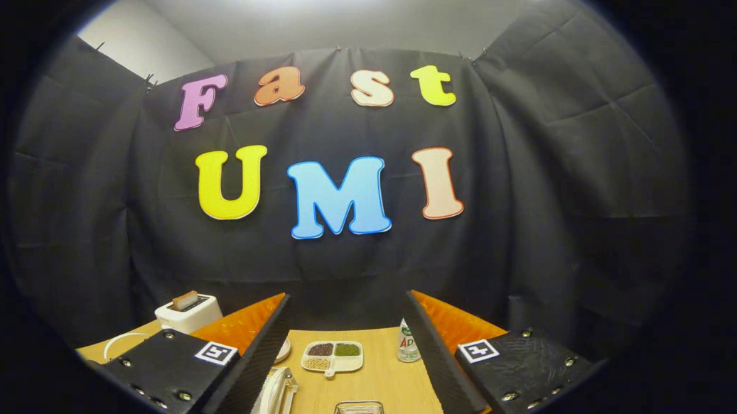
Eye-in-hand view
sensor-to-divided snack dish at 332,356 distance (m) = 0.467
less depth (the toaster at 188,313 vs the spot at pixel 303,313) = toaster at 188,313
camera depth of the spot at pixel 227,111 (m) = 0.715
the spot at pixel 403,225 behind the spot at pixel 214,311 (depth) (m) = 0.275
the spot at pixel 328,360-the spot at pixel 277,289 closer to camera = spot at pixel 328,360
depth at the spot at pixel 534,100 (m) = 0.627
